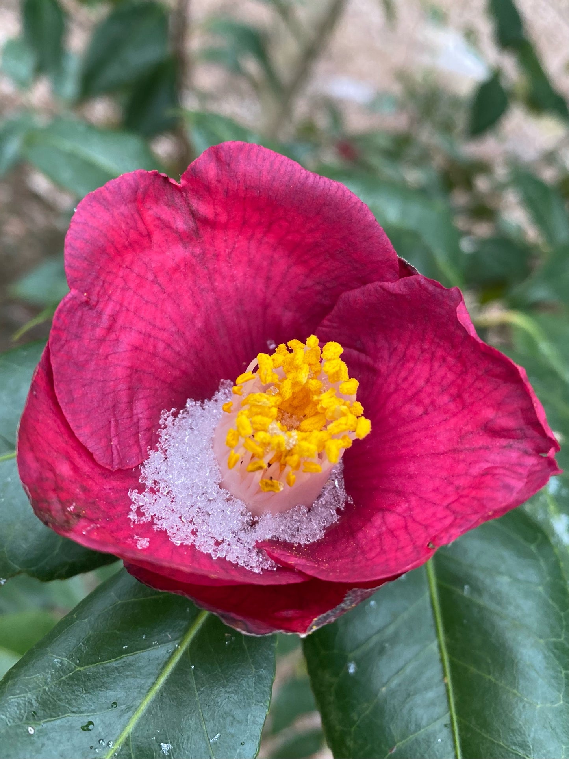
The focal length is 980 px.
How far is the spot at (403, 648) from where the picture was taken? 14.6 centimeters
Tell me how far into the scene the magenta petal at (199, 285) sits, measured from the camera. 13.8 centimeters
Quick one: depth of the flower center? 14.1 centimeters
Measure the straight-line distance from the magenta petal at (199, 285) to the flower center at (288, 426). 2.4 centimeters
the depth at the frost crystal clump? 13.6 centimeters
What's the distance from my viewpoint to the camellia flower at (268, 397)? 13.6 centimeters
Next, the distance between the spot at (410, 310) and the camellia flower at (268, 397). 2.3 centimeters
